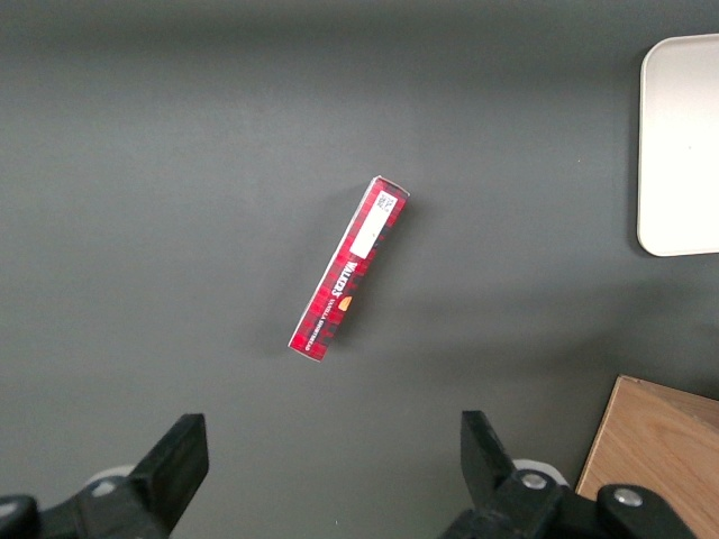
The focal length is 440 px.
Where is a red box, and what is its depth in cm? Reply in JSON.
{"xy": [349, 270], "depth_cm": 48.3}
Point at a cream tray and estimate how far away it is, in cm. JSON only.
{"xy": [679, 147], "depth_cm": 54.9}
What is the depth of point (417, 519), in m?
0.622
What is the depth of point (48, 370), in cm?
58.0
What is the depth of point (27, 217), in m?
0.551
